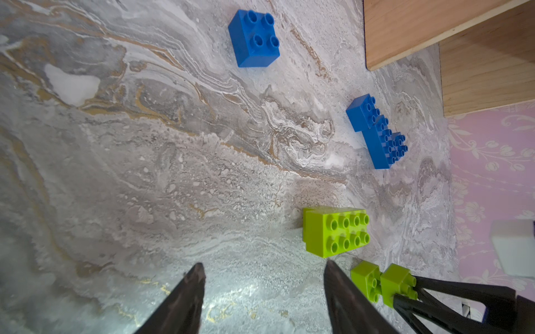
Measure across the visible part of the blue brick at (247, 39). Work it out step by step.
True size: about 3.5 cm
Edges: (232, 43), (274, 33)
Size in pixels = sqrt((274 - 232)^2 + (43 - 33)^2) = 43 px
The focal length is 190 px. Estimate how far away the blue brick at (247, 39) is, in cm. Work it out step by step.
Depth = focal length * true size / size in pixels = 190 * 3.5 / 43 = 15.5 cm
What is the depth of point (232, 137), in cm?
15.0
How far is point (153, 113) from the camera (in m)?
0.120
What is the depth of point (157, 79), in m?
0.122
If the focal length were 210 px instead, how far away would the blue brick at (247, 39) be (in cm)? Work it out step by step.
Depth = focal length * true size / size in pixels = 210 * 3.5 / 43 = 17.1 cm
